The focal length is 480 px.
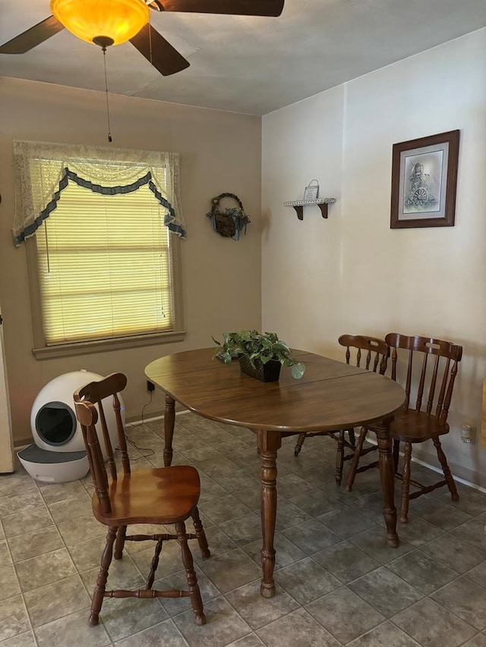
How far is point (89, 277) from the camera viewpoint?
365 centimetres

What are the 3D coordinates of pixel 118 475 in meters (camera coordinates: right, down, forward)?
(-0.57, 0.70, 2.21)

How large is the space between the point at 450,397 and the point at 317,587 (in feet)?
4.01

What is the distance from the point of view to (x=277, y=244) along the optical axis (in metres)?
4.29

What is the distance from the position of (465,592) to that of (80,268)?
10.1ft

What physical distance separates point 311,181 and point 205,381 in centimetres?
213

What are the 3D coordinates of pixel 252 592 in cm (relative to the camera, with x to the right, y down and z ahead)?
(4, 113, 202)

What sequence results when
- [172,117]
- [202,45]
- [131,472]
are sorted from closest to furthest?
[131,472], [202,45], [172,117]

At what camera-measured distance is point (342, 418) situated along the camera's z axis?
1.89 metres

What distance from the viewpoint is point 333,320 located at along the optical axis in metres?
3.78

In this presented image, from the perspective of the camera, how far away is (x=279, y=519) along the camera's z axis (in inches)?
101

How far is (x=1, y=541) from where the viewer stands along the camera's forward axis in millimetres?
2414

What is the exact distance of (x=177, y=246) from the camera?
4.00 m

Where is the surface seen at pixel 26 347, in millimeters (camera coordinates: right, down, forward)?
(-1562, 175, 3471)

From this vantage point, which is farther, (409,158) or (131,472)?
(409,158)

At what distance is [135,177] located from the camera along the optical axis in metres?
3.71

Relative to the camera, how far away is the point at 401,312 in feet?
10.5

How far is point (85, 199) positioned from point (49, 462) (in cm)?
188

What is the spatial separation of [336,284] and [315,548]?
1999 millimetres

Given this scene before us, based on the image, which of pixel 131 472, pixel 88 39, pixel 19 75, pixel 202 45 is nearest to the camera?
pixel 88 39

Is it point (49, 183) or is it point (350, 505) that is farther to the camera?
point (49, 183)

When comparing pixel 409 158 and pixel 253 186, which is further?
pixel 253 186

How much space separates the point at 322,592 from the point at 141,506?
33.9 inches
